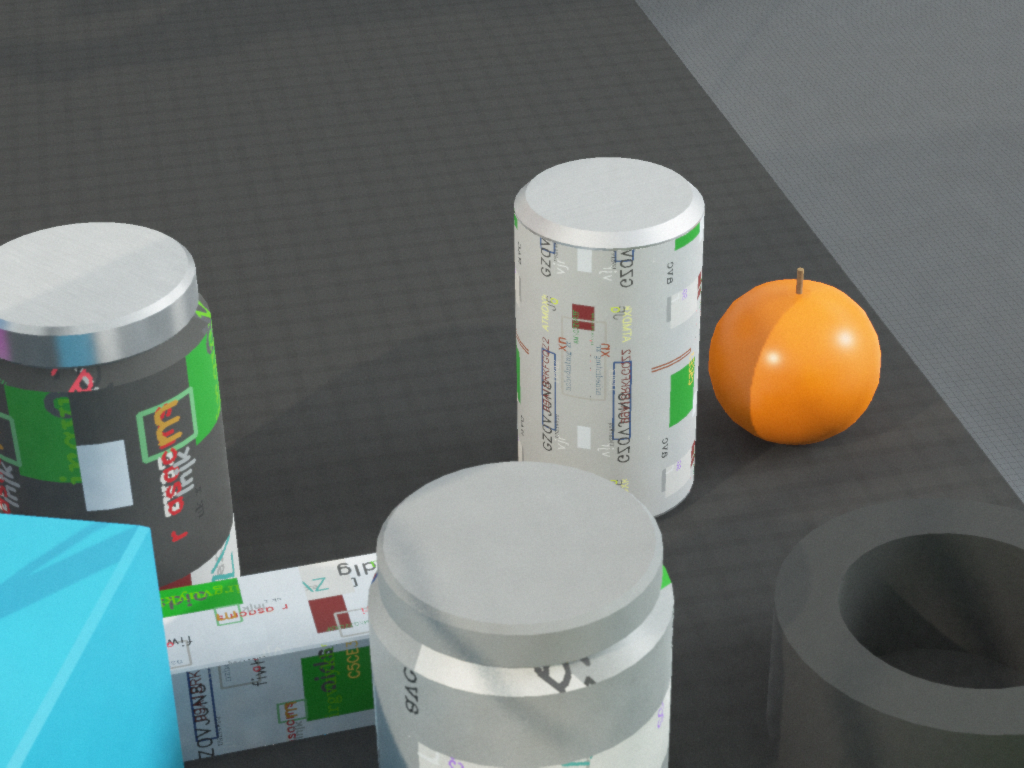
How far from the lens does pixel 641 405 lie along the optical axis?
680 millimetres

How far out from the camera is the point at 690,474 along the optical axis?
719mm

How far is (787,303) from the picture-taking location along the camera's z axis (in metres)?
0.729

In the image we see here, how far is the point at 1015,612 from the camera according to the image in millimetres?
630

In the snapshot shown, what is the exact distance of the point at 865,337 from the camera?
0.730 metres

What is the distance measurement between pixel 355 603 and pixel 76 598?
15.2 cm

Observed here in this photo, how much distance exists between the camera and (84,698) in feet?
1.530

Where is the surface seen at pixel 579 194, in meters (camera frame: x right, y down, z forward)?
(0.023, -0.066, 0.671)

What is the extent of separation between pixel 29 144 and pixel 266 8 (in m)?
0.214

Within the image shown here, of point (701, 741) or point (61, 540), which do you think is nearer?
point (61, 540)

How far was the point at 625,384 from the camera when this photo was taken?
0.674 m

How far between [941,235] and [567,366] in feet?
7.354

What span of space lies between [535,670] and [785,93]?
2842mm

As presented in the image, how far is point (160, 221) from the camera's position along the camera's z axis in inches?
36.51

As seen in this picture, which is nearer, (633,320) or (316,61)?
(633,320)

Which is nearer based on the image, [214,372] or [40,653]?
[40,653]

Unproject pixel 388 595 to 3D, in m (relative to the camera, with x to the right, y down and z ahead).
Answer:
(-0.034, 0.058, 0.529)
